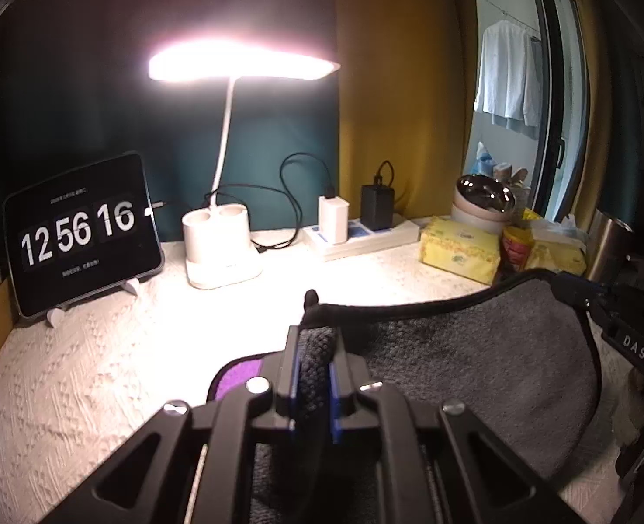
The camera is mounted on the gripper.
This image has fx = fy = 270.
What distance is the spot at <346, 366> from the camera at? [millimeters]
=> It's 88 millimeters away.
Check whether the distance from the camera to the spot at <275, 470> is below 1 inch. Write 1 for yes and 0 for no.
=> 0
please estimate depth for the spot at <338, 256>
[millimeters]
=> Its depth is about 384 millimeters.
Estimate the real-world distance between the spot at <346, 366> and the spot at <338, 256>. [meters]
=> Estimated: 0.300 meters.
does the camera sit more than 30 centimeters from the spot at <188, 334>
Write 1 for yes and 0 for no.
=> 0
